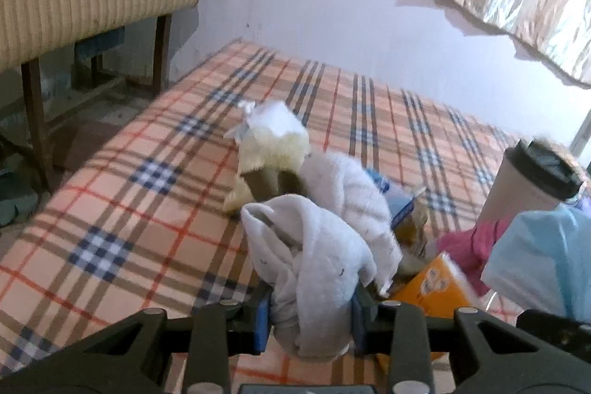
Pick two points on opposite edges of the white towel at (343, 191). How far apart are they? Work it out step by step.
True span ≈ 9.8 cm
Opposite edges: (313, 152), (399, 264)
Apparent span = √((399 − 313)² + (264 − 152)²) = 141 px
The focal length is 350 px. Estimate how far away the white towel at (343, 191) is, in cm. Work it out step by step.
Distance from the camera = focal length × true span / apparent span = 350 × 9.8 / 141 = 24.3 cm
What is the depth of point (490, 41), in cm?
93.7
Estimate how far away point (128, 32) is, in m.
1.052
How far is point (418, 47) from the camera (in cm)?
100.3
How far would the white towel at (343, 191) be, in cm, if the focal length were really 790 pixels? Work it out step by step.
Distance from the camera = focal length × true span / apparent span = 790 × 9.8 / 141 = 54.9 cm
